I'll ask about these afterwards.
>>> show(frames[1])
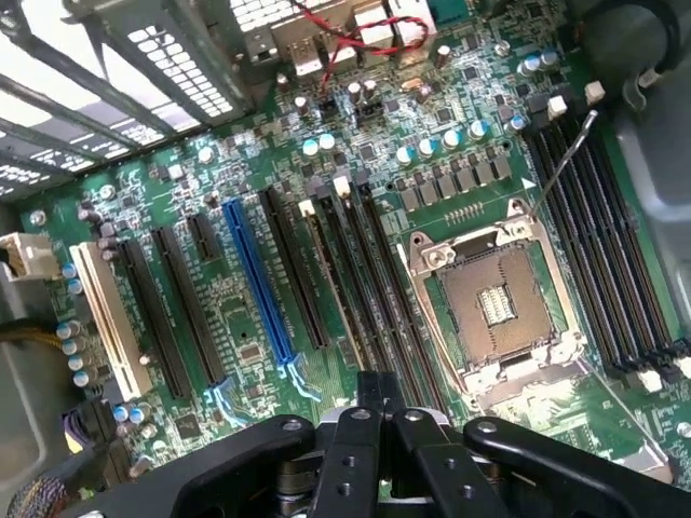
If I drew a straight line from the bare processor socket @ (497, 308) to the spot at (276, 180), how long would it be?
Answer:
I'd say 138 mm.
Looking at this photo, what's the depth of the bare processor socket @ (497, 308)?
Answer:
Its depth is about 229 mm.
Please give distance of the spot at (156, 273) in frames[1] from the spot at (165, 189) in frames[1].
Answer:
Somewhere around 47 mm.
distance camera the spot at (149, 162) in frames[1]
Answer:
I'd estimate 233 mm.
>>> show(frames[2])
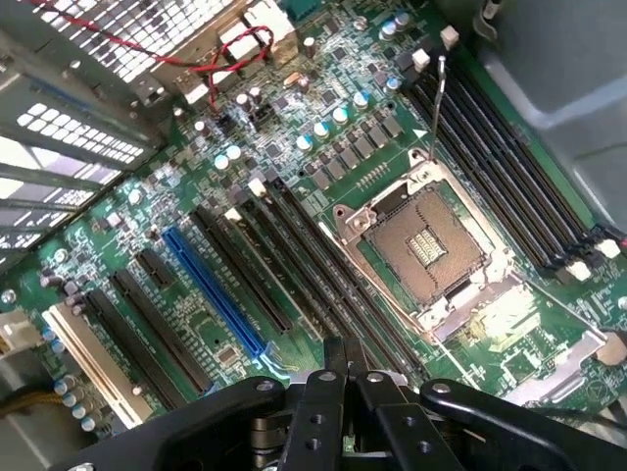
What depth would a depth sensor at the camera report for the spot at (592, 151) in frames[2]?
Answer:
Approximately 198 mm.
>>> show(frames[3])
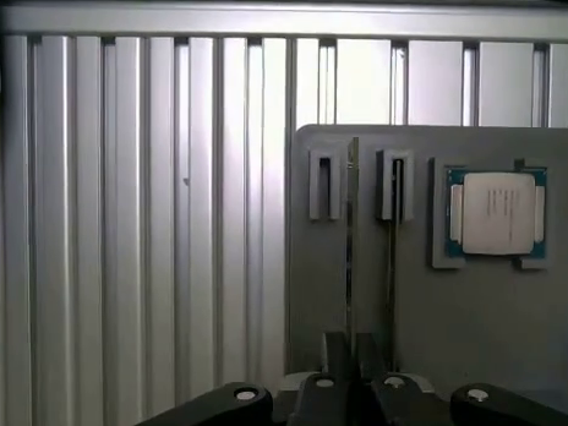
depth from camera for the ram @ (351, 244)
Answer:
The depth is 257 mm.
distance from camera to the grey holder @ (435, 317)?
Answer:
Roughly 257 mm from the viewpoint.
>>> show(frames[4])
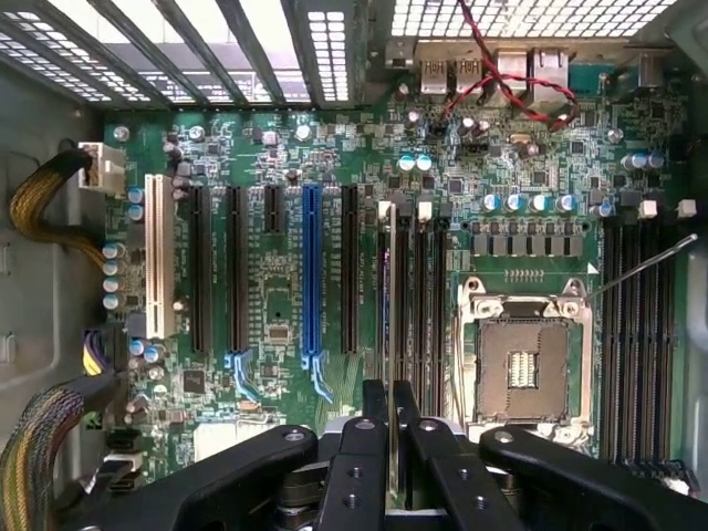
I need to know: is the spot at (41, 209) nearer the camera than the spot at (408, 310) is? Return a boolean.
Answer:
True
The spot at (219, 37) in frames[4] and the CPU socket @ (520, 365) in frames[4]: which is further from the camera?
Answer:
The CPU socket @ (520, 365) in frames[4] is the more distant one.
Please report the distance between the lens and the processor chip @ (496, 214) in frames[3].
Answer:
I'd say 240 mm.
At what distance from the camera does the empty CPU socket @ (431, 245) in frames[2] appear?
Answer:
That's 229 mm.
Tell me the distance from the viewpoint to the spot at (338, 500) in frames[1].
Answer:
I'd say 72 mm.
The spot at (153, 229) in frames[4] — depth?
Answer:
Around 226 mm.
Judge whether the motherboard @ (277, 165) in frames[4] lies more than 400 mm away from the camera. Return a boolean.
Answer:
False
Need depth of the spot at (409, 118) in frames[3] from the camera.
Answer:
I'd say 260 mm.
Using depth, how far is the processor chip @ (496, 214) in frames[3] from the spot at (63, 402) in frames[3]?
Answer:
Looks like 258 mm.
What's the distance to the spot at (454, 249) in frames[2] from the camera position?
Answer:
227 mm, roughly.
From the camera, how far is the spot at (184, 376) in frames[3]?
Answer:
About 273 mm.
